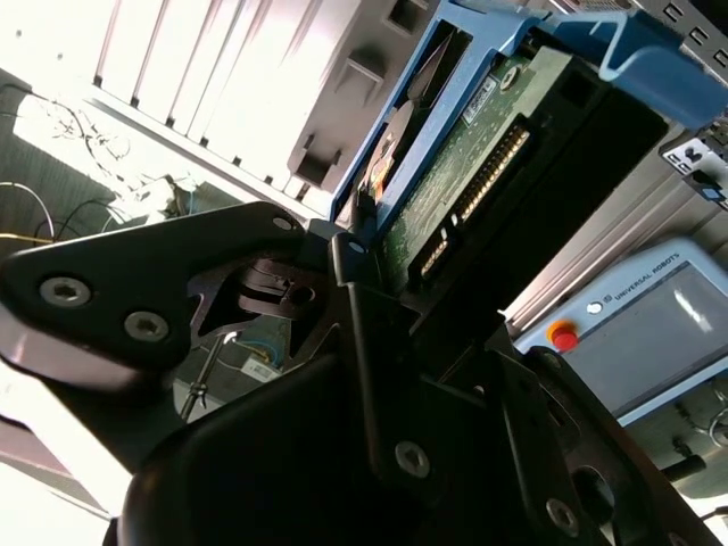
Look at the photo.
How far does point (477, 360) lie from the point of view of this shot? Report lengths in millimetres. 109
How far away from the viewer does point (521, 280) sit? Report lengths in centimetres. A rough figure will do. 10
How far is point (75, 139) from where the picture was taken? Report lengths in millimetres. 1358
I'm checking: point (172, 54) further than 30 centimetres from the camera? yes
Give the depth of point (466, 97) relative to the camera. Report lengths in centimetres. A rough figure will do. 13
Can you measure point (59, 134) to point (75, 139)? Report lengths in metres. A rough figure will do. 0.05
